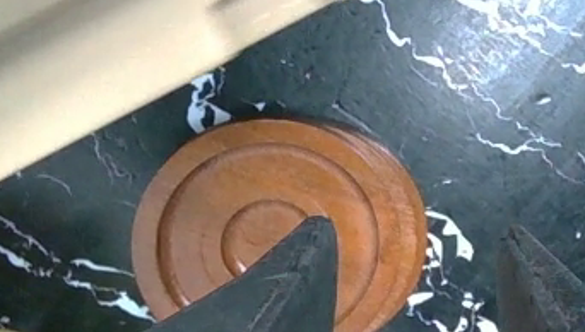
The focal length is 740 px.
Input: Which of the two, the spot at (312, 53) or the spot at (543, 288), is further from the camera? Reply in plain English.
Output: Of the spot at (312, 53) and the spot at (543, 288), the one with the larger depth is the spot at (312, 53).
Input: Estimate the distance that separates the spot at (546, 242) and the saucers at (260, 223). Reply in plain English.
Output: The distance of the spot at (546, 242) from the saucers at (260, 223) is about 5.6 inches.
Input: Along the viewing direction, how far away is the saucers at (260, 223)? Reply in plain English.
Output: From the lens, the saucers at (260, 223) is about 12.4 inches away.
